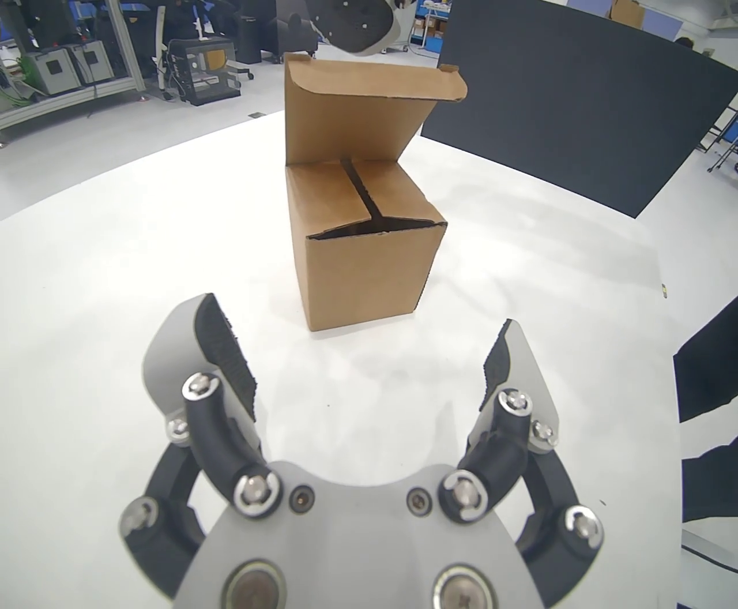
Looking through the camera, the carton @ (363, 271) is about 0.165 meters away.
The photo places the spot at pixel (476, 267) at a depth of 0.259 meters.
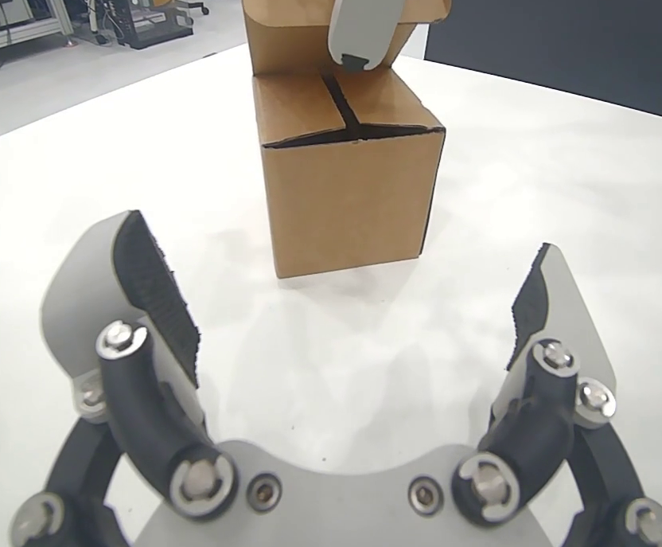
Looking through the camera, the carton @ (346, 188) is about 0.175 meters away.
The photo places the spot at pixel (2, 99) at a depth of 1.932 meters.
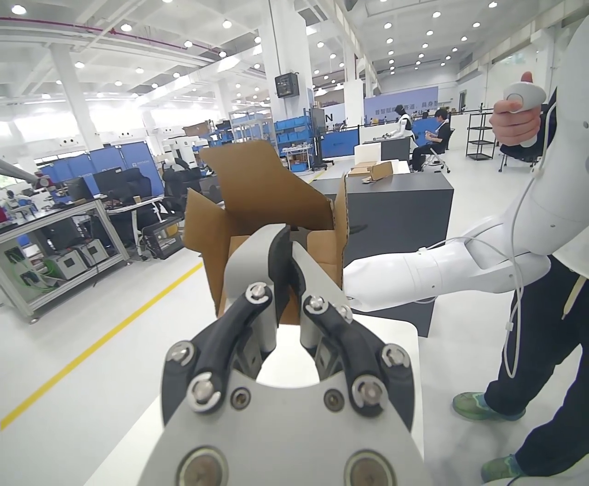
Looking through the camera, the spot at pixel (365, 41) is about 6.536 meters away.
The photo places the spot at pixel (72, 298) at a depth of 2.363 meters.
